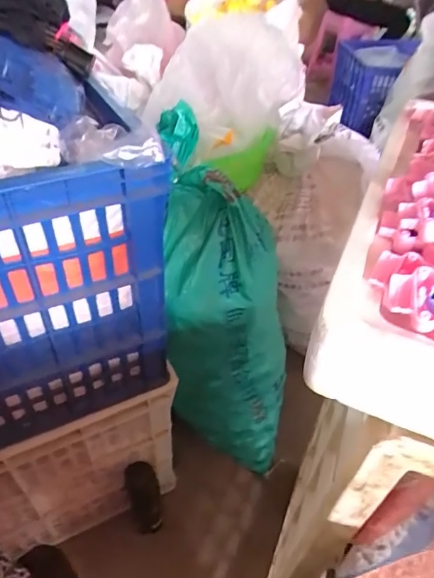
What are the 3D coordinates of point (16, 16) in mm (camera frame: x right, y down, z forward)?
(-246, -334, 537)

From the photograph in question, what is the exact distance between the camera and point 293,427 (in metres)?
1.346

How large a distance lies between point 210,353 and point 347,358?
620 millimetres

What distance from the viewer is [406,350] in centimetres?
22.7

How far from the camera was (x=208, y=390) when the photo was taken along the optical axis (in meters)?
0.962

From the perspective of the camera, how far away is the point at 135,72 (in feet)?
4.076

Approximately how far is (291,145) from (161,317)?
22.41 inches

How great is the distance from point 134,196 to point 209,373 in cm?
51.3

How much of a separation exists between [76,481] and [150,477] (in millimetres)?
145

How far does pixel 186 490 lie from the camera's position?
3.453 ft

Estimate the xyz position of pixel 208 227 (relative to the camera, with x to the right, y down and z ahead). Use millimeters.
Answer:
(-15, -105, 750)

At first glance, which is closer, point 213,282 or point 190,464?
point 213,282

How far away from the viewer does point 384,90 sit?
83.98 inches

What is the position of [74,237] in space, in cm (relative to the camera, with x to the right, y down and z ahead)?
(-16.2, -5.8, 49.7)

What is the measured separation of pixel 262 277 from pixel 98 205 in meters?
0.389

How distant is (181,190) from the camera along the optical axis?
0.771 m

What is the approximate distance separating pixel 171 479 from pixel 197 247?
1.957 ft

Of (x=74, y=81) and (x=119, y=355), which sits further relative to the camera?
(x=119, y=355)

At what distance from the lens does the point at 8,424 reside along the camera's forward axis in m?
0.663

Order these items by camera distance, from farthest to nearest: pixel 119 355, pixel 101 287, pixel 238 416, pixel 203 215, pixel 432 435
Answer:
pixel 238 416
pixel 203 215
pixel 119 355
pixel 101 287
pixel 432 435

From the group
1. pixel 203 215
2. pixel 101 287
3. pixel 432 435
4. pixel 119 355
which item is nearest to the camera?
pixel 432 435

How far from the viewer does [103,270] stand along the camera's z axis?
557 millimetres

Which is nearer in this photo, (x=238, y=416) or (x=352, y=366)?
(x=352, y=366)
